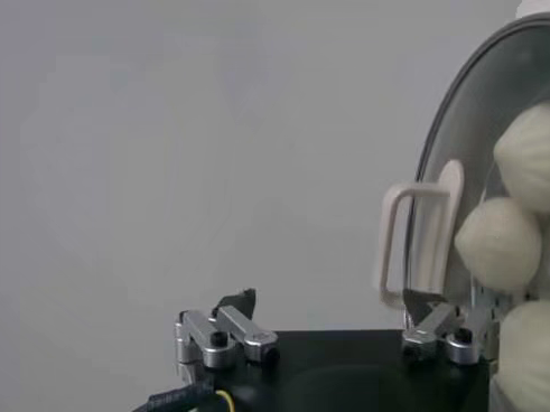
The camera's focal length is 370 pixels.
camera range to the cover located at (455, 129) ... 312 mm
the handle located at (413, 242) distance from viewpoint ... 363 mm
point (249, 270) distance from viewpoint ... 595 mm
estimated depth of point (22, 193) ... 620 mm
